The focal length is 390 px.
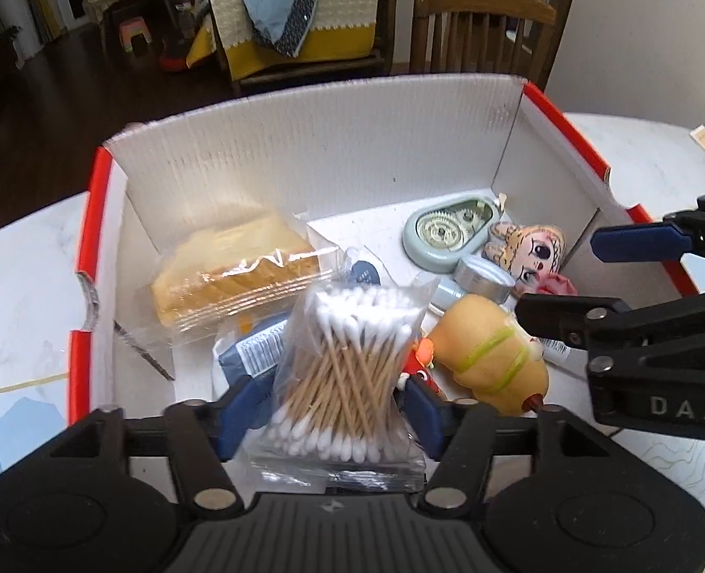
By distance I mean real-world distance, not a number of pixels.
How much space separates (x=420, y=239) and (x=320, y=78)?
66.61 inches

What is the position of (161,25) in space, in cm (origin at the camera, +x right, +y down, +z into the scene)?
(-142.0, -199.9, 223.8)

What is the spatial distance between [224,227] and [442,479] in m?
0.222

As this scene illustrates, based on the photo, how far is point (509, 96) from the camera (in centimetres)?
22.8

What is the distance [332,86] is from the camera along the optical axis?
0.197 m

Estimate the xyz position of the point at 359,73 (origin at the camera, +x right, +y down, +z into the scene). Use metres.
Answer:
(0.045, -1.019, 1.685)

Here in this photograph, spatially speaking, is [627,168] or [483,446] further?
[627,168]

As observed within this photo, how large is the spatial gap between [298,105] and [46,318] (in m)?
0.239

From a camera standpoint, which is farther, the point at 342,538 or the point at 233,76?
the point at 233,76

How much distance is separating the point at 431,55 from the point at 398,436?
96.4 centimetres

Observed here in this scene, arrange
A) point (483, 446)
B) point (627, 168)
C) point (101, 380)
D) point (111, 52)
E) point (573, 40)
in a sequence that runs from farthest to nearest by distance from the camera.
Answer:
1. point (111, 52)
2. point (573, 40)
3. point (627, 168)
4. point (101, 380)
5. point (483, 446)

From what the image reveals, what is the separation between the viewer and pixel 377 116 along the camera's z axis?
0.220 metres

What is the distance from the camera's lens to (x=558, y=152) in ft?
0.698

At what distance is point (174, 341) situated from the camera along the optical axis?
162 millimetres

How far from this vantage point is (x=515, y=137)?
25.2cm

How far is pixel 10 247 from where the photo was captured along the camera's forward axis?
0.869ft

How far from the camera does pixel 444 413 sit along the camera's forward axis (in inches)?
3.96

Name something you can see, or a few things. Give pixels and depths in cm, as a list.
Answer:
- blue packet [257,349]: 15.8 cm
- yellow squishy toy [492,353]: 18.2 cm
